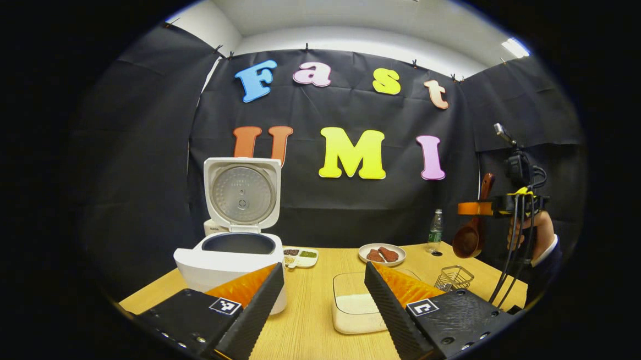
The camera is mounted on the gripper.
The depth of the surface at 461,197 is 72.5 centimeters.
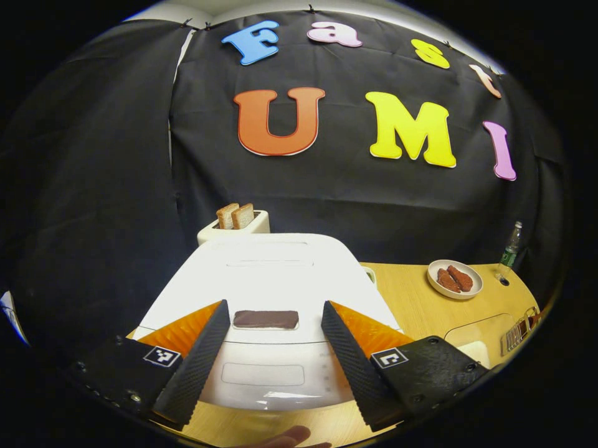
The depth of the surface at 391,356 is 6.5 centimeters.
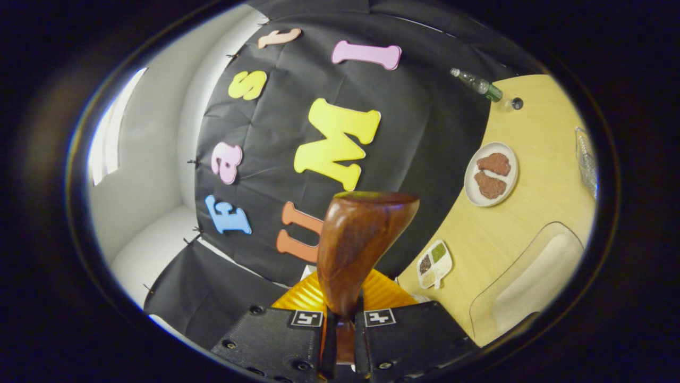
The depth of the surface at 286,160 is 70.7 centimeters.
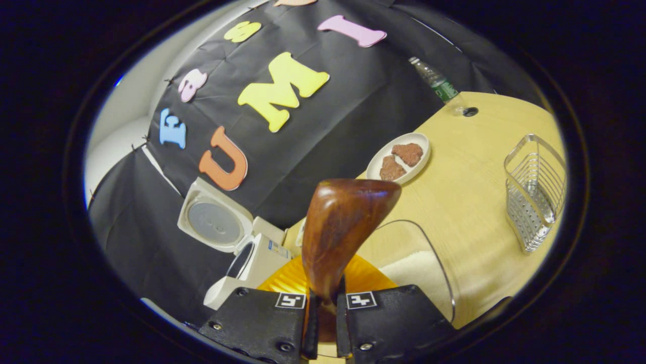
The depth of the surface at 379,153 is 50.5 centimeters.
